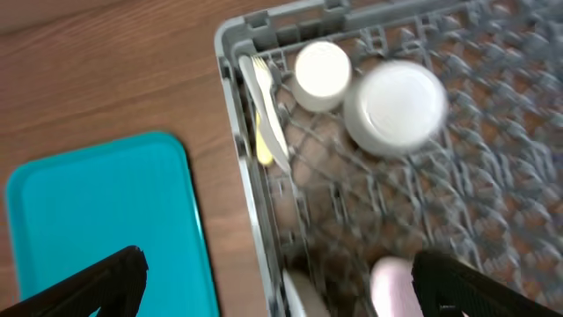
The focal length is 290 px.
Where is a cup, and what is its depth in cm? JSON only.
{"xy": [323, 74], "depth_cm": 29.9}
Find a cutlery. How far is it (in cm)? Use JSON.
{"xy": [265, 115], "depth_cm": 37.3}
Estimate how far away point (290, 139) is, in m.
0.41
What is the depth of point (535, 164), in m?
0.37
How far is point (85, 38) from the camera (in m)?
0.47
